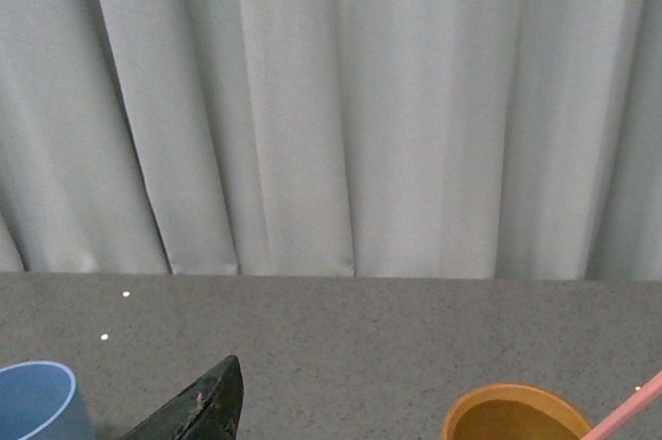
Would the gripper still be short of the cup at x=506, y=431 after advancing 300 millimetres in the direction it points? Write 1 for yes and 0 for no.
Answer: 0
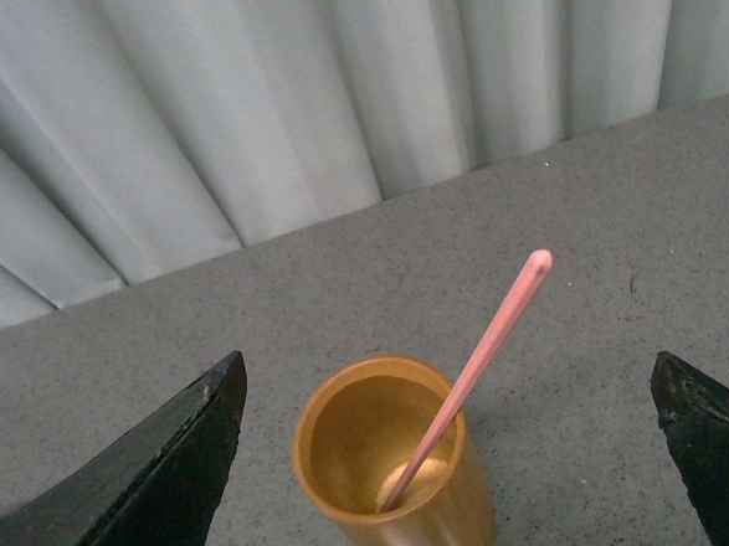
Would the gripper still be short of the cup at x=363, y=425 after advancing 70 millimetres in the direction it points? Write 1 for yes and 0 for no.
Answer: 1
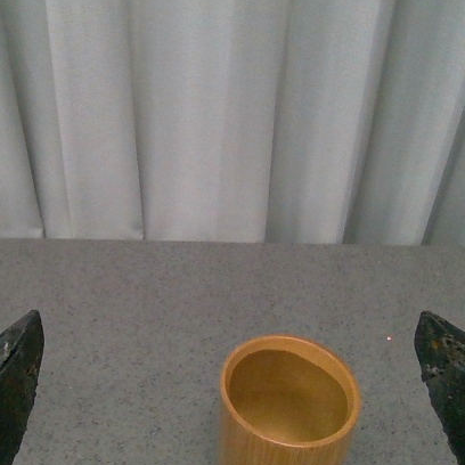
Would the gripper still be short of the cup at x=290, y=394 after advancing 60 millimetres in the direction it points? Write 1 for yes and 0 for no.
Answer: 1
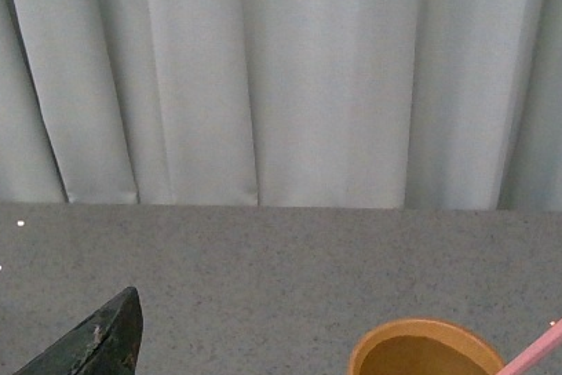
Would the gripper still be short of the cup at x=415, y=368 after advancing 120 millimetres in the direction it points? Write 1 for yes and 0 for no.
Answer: 1
